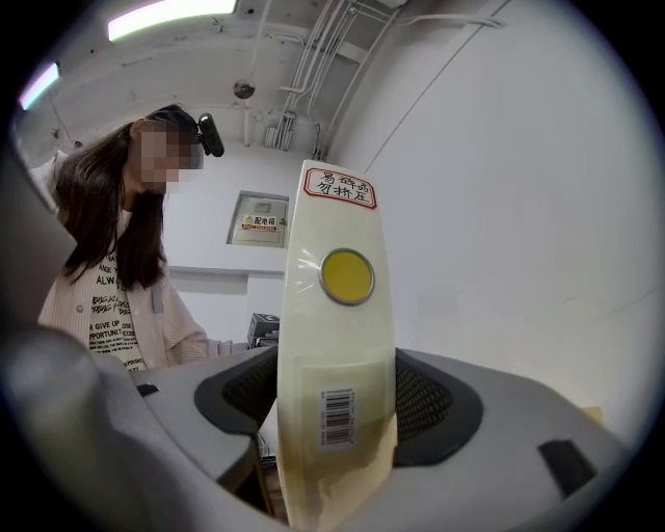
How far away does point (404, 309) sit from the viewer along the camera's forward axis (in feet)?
2.249

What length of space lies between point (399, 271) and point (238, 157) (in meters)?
1.749

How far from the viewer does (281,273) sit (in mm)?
1075

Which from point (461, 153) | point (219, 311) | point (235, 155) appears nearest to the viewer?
point (461, 153)

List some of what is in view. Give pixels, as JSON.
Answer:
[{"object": "round yellow sticker", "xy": [347, 275]}, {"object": "barcode", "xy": [337, 417]}]

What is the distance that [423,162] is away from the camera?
591 millimetres

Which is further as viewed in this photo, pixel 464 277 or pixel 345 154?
pixel 345 154

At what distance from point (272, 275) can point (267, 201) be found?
2.129ft

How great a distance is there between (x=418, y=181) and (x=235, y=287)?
4.277ft

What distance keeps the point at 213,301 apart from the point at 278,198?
0.978 metres

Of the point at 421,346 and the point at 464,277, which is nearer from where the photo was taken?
the point at 464,277

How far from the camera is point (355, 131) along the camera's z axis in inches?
43.68

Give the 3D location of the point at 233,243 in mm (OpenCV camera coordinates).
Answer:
(-727, -168, 1012)

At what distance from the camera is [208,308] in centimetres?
91.7

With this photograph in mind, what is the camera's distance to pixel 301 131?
4.275 feet

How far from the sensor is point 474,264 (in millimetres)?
422

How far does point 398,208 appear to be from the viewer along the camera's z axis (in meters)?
0.746

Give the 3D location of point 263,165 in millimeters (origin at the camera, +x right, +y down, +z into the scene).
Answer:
(-686, -983, 1292)
